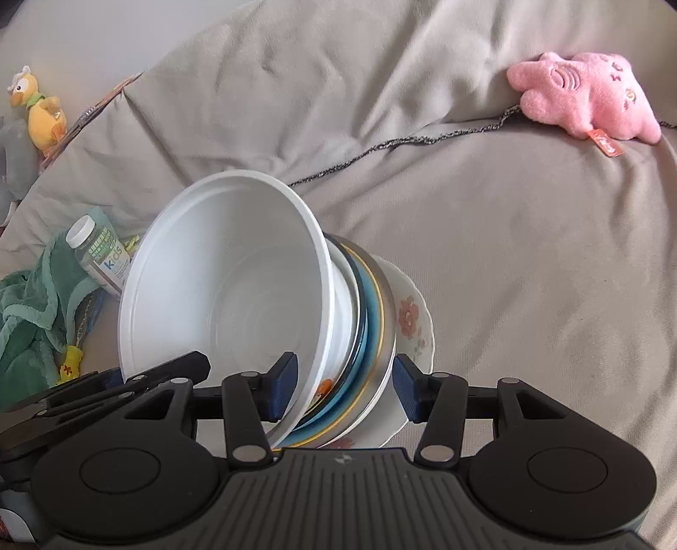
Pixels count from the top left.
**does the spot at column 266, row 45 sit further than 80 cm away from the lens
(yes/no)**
No

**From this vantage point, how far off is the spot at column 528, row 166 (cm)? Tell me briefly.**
About 31.0 cm.

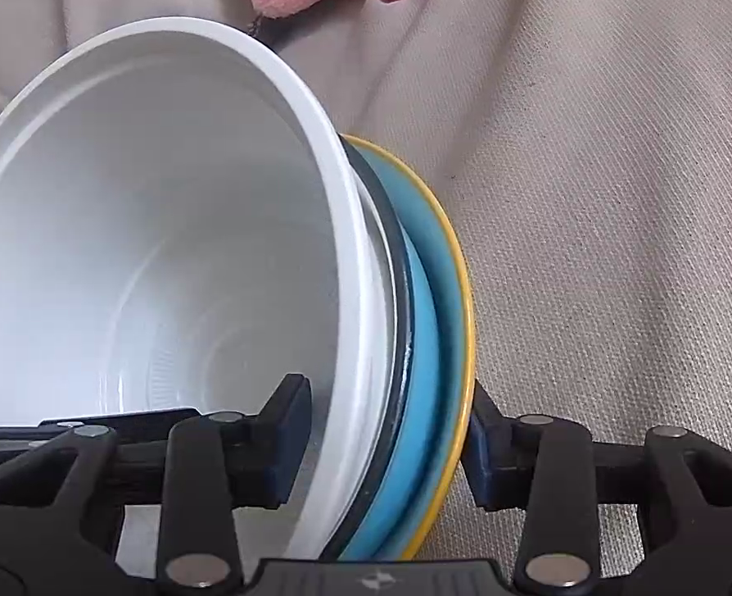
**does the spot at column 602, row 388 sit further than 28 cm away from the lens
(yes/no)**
No

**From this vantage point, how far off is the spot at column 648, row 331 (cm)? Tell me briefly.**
About 15.0 cm.

